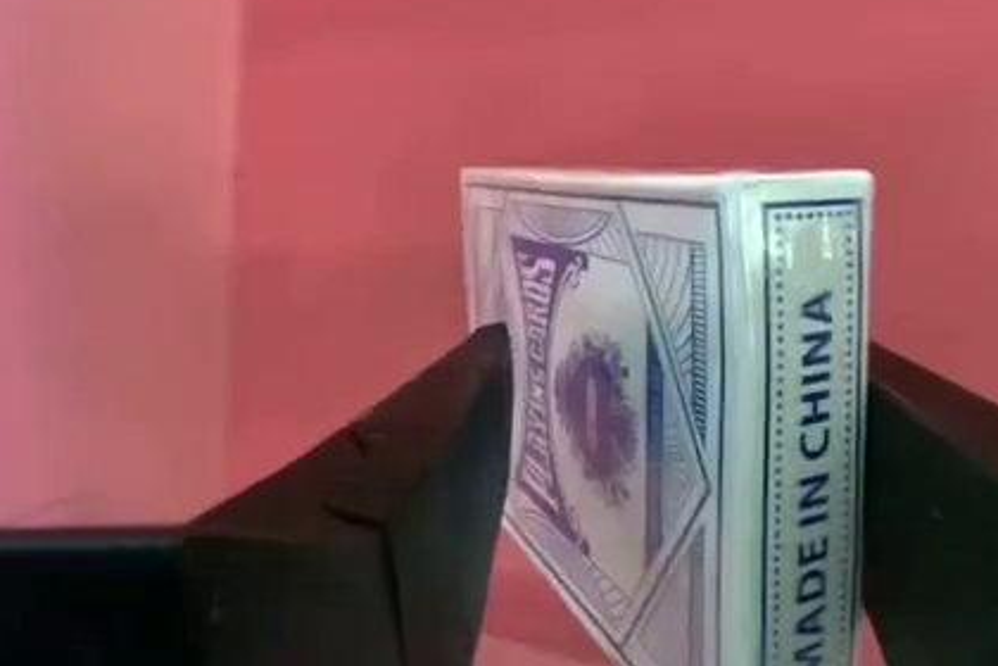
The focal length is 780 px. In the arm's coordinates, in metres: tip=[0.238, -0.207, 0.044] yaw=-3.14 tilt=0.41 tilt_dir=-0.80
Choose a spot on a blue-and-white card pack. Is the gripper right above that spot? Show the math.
Blue-and-white card pack: pixel (673, 284)
Going straight down, the gripper lands at: (674, 370)
Error right in the image ≈ 0.003 m
Error up in the image ≈ 0.014 m
Image right, in the arm's axes = (cos(yaw), sin(yaw)) = (cos(-3.14), sin(-3.14)) = (-1.000, -0.002)
Image up, in the arm's axes = (-sin(yaw), cos(yaw)) = (0.002, -1.000)
Move = error right × image right + error up × image up = 0.003 × (-1.000, -0.002) + 0.014 × (0.002, -1.000) = (-0.003, -0.014) m
New position = tip + move = (0.238, -0.207) + (-0.003, -0.014) = (0.235, -0.221) m
Length of the move = √((-0.003)² + (-0.014)²) = 0.014 m
Lined up (within 0.02 m)? 0.014 < 0.02, so yes
